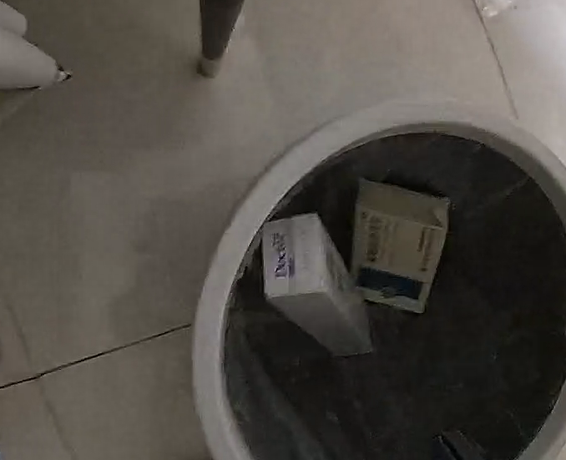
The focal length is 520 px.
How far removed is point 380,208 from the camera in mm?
381

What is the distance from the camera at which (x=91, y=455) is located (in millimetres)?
472

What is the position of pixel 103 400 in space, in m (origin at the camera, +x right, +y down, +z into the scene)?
(-0.179, 0.170, 0.473)

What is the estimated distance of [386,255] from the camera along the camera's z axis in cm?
41.4

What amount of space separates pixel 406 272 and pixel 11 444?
0.432m

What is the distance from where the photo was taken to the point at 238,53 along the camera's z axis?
0.486 meters

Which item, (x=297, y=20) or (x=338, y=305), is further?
(x=297, y=20)

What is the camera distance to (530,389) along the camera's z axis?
30.5 centimetres

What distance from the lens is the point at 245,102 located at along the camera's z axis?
490 millimetres

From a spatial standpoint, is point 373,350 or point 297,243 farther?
point 373,350

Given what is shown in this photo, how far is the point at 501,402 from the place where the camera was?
1.062ft

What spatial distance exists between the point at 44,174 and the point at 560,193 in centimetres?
42.9

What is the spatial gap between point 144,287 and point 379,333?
0.226 meters

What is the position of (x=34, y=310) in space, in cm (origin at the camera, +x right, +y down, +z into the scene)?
(-24.1, 7.6, 45.6)

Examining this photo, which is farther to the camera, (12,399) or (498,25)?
(498,25)

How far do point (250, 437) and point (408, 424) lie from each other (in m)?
0.159

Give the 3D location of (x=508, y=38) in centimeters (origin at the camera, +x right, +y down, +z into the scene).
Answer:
(27.5, -23.2, 54.9)

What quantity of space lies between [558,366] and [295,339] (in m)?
0.232

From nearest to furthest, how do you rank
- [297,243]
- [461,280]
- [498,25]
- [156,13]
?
[297,243] < [461,280] < [156,13] < [498,25]

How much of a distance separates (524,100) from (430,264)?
29.4 cm

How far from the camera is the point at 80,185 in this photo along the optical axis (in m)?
0.462

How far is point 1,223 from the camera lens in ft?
1.464

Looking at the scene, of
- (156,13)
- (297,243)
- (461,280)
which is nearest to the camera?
(297,243)
